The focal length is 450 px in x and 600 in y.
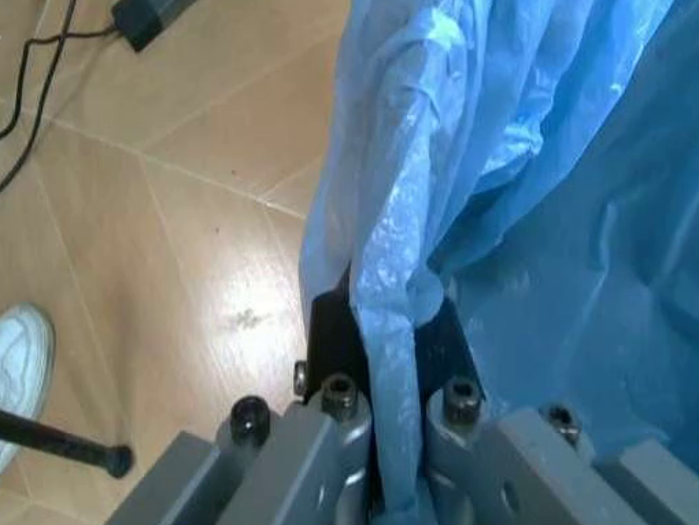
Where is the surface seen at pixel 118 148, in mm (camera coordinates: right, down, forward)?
(-346, -128, 662)

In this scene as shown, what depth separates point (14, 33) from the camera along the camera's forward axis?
673 millimetres

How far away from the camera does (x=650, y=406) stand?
0.693 ft

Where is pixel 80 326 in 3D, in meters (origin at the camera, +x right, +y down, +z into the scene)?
(-0.380, 0.068, 0.616)

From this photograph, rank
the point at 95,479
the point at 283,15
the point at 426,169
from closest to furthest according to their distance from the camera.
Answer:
the point at 426,169
the point at 95,479
the point at 283,15

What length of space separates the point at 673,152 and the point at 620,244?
37 mm

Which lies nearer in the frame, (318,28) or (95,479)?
(95,479)

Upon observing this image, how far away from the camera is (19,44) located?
671mm

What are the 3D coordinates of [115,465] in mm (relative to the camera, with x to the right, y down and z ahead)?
(-313, 204, 581)

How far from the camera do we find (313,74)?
714 millimetres

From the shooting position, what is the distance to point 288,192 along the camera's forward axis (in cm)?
67.8

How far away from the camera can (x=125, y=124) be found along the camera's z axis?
26.34 inches

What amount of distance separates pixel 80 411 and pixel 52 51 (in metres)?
0.413

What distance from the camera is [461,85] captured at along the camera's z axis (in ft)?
0.359

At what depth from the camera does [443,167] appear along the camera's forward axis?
11.1 cm

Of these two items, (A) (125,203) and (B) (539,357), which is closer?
(B) (539,357)

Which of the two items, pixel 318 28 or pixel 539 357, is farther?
pixel 318 28

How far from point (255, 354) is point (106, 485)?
9.52 inches

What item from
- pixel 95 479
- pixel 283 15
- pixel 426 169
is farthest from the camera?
pixel 283 15

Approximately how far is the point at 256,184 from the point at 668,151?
55.1 centimetres

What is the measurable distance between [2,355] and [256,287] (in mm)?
334

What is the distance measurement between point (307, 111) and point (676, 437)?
0.591m

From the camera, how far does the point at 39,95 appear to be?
2.171 feet
